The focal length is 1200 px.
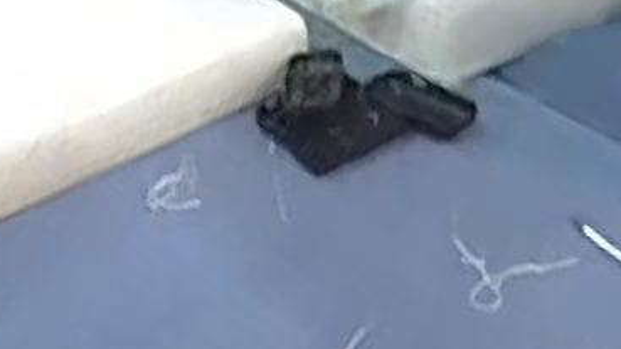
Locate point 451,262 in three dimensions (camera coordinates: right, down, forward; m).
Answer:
(0.116, 0.072, 0.984)

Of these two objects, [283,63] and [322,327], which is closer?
[322,327]

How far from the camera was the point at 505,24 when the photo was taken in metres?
1.23

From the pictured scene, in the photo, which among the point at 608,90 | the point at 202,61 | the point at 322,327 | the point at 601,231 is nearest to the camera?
the point at 322,327

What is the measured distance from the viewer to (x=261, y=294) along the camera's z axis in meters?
0.93

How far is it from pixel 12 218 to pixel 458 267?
37.8 cm

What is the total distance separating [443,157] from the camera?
3.529ft

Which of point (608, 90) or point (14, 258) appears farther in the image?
point (608, 90)

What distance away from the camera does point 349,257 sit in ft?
3.20

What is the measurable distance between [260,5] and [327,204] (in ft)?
0.75

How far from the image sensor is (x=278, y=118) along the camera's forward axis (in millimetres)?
1110

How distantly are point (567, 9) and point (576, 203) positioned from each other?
0.32 m

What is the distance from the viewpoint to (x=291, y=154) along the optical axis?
1.08 meters

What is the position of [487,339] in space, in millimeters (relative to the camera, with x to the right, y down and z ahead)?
(134, 125, 907)

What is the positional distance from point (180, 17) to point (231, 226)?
24.1 centimetres

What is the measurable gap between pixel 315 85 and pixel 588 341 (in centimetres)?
37.5

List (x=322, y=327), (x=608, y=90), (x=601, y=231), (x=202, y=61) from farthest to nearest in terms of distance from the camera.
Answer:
(x=608, y=90), (x=202, y=61), (x=601, y=231), (x=322, y=327)

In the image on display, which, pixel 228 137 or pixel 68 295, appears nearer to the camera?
pixel 68 295

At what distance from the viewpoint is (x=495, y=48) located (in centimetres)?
122.1

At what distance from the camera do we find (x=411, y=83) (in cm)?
115.2

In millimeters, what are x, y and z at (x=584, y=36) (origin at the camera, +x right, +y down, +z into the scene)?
(291, -146, 1276)

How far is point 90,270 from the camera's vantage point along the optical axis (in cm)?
95.6

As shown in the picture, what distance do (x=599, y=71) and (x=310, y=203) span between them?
0.41 meters
